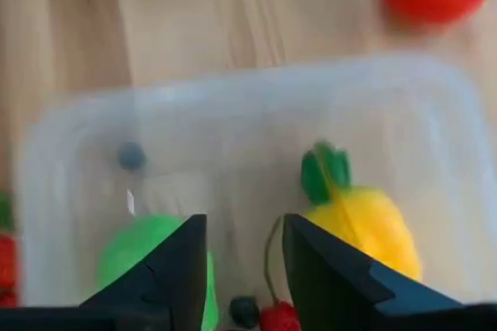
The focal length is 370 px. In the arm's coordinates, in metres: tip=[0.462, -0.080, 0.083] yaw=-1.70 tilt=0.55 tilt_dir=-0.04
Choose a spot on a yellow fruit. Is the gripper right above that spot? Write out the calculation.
Yellow fruit: pixel (362, 221)
Spot straight below the gripper: (240, 233)
Error right in the picture ≈ 0.047 m
Error up in the picture ≈ 0.005 m
Picture right, in the arm's axes = (cos(yaw), sin(yaw)) = (cos(-1.70), sin(-1.70)) = (-0.129, -0.992)
Picture up, in the arm's axes = (-sin(yaw), cos(yaw)) = (0.992, -0.129)
Move = error right × picture right + error up × picture up = 0.047 × (-0.129, -0.992) + 0.005 × (0.992, -0.129) = (-0.001, -0.047) m
Goal = tip + move = (0.462, -0.080) + (-0.001, -0.047) = (0.461, -0.127) m
Length of the move = √((-0.001)² + (-0.047)²) = 0.047 m
Lined up (within 0.02 m)? 0.047 ≥ 0.02, so no
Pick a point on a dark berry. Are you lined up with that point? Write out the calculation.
Dark berry: pixel (131, 156)
Spot straight below the gripper: (240, 233)
Error right in the picture ≈ -0.057 m
Error up in the picture ≈ 0.040 m
Picture right, in the arm's axes = (cos(yaw), sin(yaw)) = (cos(-1.70), sin(-1.70)) = (-0.129, -0.992)
Picture up, in the arm's axes = (-sin(yaw), cos(yaw)) = (0.992, -0.129)
Move = error right × picture right + error up × picture up = -0.057 × (-0.129, -0.992) + 0.040 × (0.992, -0.129) = (0.047, 0.051) m
Goal = tip + move = (0.462, -0.080) + (0.047, 0.051) = (0.509, -0.029) m
Length of the move = √(0.047² + 0.051²) = 0.069 m
Lined up (within 0.02 m)? 0.069 ≥ 0.02, so no
